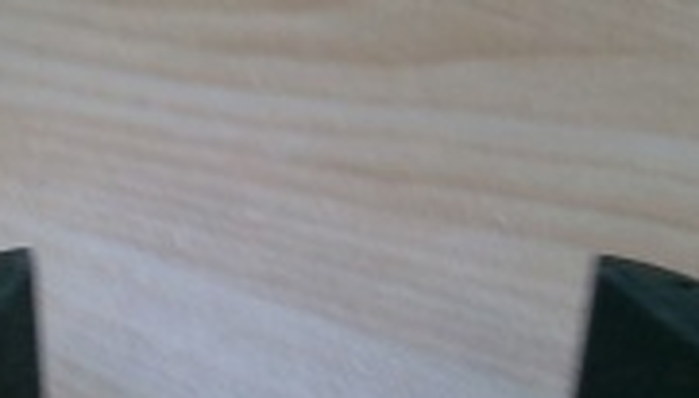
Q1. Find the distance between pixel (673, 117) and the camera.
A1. 18.3 centimetres

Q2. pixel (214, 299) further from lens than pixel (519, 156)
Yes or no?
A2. no

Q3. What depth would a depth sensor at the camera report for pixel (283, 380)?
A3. 13.9 centimetres

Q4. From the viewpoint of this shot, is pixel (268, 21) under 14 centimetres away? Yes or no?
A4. no

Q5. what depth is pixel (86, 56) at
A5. 18.6 centimetres

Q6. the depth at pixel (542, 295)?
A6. 15.3 centimetres

